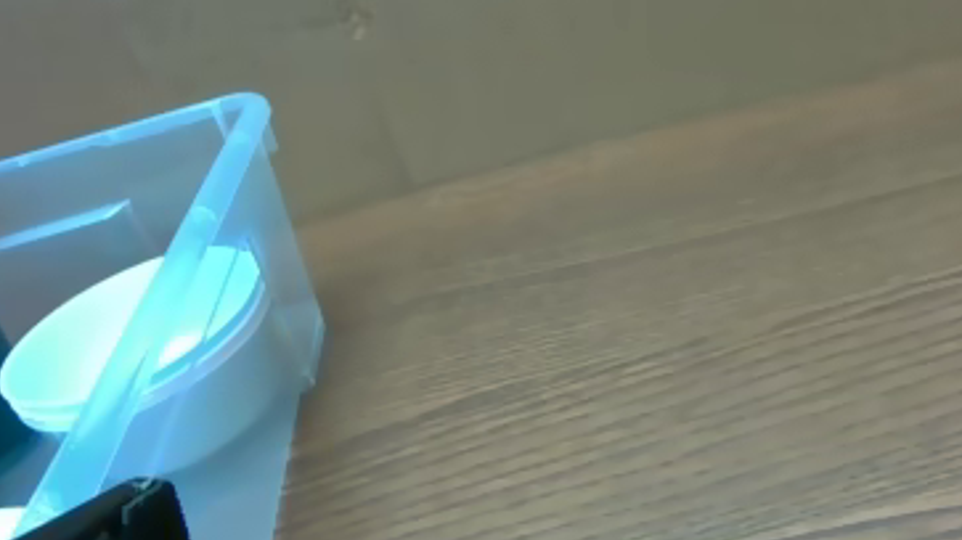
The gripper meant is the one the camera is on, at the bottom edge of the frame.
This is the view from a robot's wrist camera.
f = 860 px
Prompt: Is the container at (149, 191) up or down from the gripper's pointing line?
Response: Go down.

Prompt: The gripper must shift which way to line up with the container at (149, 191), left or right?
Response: The container at (149, 191)? left.

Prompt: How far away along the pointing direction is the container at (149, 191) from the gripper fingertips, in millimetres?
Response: About 348mm.

